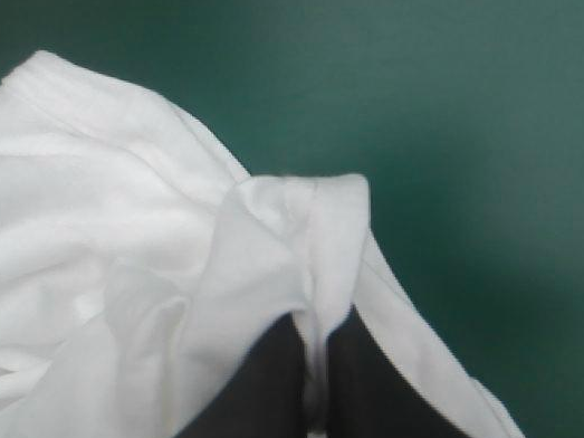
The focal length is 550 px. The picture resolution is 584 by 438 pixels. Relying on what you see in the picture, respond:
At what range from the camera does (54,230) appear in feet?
0.493

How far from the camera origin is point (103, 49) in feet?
0.559

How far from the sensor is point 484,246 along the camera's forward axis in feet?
0.499

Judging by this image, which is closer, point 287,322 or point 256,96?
point 287,322

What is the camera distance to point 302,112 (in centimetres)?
15.9

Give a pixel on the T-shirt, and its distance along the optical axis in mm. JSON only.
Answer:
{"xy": [150, 255], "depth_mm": 152}

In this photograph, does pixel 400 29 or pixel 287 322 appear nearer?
pixel 287 322

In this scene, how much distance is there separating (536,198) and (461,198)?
0.063 ft

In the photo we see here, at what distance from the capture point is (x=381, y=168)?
15.6 cm

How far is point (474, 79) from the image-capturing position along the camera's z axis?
5.86 inches

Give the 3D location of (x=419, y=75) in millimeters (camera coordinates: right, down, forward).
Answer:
(35, -40, 152)

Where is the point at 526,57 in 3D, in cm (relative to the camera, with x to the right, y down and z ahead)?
(6.3, -4.3, 14.6)

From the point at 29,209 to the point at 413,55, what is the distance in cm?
11.2

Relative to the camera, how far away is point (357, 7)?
0.504ft

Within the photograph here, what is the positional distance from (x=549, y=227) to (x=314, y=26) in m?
0.086

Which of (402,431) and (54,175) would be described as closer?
(402,431)

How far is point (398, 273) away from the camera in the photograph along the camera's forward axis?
15.8 cm

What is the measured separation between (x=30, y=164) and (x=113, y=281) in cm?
3.8
